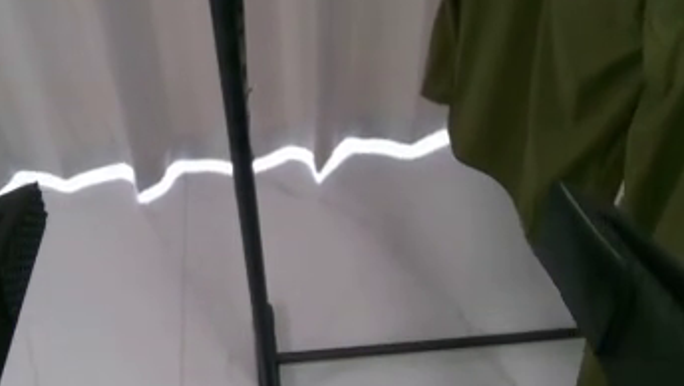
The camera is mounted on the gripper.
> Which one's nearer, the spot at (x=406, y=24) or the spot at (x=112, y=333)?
I'd say the spot at (x=112, y=333).
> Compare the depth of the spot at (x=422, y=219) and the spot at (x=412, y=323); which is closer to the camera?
The closer one is the spot at (x=412, y=323).
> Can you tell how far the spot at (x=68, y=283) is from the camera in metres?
1.28m, roughly.
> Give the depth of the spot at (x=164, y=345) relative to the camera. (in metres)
Roughly 1.18m.
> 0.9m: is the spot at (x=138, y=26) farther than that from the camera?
Yep
